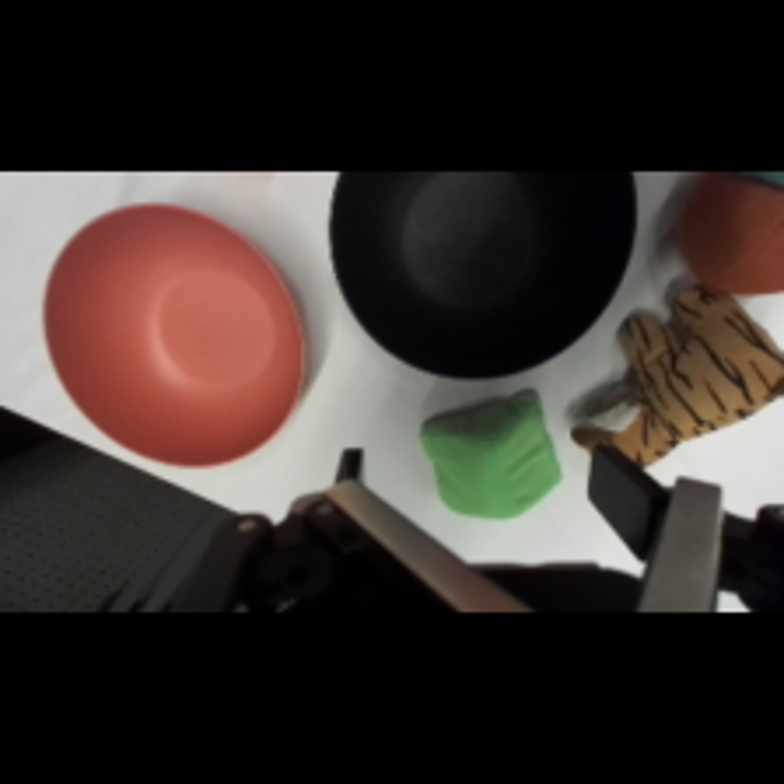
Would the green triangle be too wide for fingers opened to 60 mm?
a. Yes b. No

a.

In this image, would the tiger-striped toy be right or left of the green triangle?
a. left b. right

b.

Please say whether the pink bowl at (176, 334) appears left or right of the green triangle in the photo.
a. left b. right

a.

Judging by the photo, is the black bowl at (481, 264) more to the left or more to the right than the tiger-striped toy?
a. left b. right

a.

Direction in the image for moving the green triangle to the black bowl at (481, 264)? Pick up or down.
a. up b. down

a.

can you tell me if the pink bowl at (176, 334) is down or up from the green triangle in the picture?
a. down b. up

b.

